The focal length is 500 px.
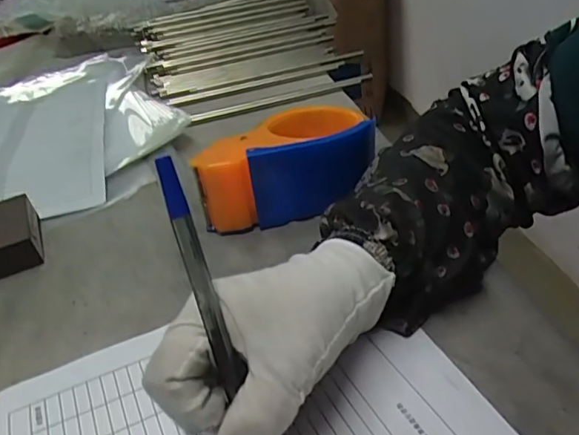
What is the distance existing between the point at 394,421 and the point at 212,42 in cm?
63.7

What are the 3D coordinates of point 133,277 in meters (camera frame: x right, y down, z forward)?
(-0.105, 0.041, 0.337)

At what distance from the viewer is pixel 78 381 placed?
26.9 centimetres

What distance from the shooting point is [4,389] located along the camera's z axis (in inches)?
10.64

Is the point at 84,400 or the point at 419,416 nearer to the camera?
the point at 419,416

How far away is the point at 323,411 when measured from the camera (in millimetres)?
236

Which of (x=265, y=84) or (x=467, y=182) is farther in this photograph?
(x=265, y=84)

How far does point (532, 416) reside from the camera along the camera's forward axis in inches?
8.74

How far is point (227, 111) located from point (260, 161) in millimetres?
235

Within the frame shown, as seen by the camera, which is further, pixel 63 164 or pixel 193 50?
pixel 193 50

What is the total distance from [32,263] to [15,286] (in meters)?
0.021

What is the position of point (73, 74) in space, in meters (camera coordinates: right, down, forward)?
(-0.296, -0.196, 0.695)

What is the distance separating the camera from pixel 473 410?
0.743 feet

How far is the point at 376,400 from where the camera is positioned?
239 mm

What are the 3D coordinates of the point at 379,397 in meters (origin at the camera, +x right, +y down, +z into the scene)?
(0.044, 0.088, 0.240)

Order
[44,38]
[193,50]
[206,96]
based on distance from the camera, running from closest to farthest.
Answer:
[206,96]
[193,50]
[44,38]

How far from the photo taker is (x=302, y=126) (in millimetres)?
410

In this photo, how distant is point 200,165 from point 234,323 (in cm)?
16.3

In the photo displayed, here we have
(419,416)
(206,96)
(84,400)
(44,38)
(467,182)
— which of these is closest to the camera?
(419,416)

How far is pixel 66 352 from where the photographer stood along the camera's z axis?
0.945ft

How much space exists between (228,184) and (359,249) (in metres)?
0.134

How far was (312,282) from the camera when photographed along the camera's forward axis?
0.222 meters

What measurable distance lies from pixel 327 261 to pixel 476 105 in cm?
15.5
